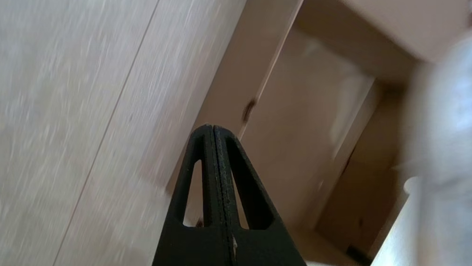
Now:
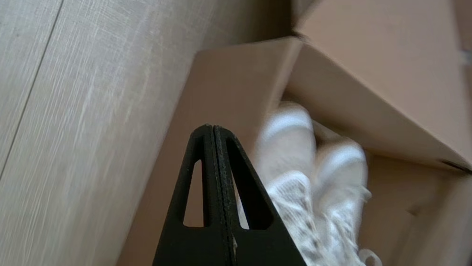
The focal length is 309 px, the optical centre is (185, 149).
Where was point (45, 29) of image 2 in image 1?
out of view
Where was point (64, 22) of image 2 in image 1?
out of view
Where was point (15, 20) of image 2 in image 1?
out of view
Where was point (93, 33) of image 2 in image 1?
out of view
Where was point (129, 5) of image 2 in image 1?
out of view
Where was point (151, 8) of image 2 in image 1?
out of view
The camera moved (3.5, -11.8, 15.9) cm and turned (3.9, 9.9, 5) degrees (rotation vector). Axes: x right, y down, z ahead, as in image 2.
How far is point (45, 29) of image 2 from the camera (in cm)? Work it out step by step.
In image 1: out of view, so can't triangulate
Depth by eye: about 23.5 cm
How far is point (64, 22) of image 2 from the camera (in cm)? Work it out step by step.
In image 1: out of view, so can't triangulate
Depth by eye: about 24.0 cm
